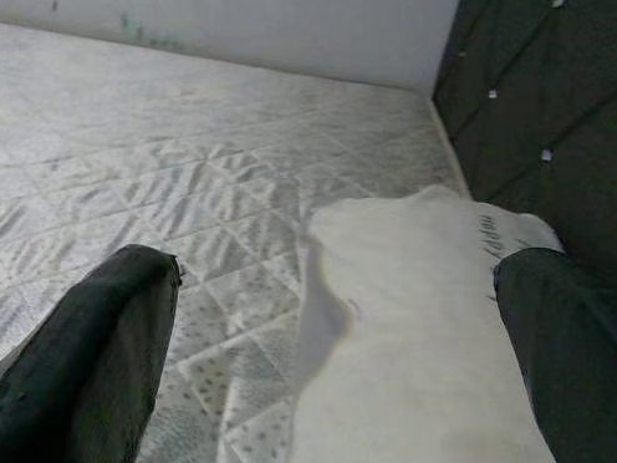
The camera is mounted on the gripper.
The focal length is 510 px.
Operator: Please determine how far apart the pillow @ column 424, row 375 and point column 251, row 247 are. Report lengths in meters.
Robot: 0.396 metres.
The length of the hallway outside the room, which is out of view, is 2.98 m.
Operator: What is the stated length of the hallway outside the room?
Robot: The stated length of the hallway is 2.98 m.
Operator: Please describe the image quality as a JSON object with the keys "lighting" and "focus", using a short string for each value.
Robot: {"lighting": "dim", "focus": "slightly blurry"}
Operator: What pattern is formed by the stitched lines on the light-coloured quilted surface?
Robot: The stitched lines form a diamond-shaped, crisscross pattern.
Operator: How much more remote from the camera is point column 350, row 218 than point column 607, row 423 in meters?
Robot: 0.547 metres.
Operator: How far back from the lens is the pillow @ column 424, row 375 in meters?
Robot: 0.388 metres.
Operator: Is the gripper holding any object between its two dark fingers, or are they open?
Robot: The two dark fingers are open and do not appear to be gripping anything.
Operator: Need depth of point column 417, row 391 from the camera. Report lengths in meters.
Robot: 0.379 metres.
